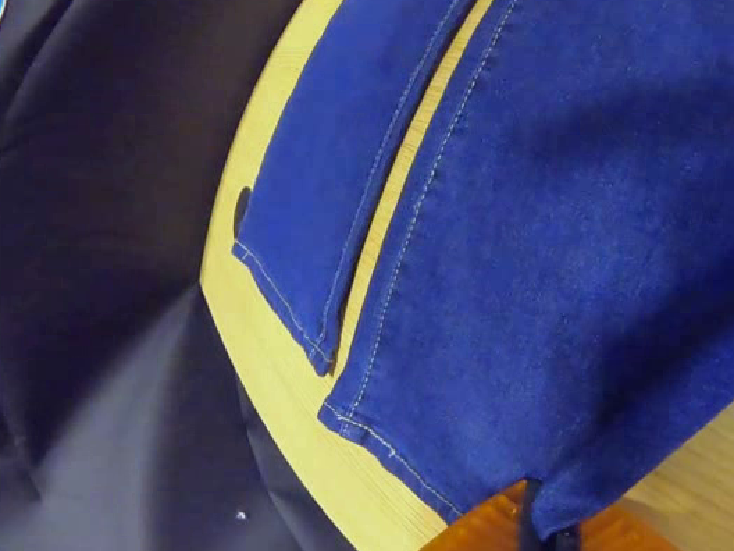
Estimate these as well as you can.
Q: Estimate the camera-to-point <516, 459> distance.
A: 0.137 m
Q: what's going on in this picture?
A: a pair of blue jeans with pale stitching is laid out on a light wood surface, with dark fabric to the left and orange gripper fingers at the bottom edge.
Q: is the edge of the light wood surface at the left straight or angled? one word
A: angled
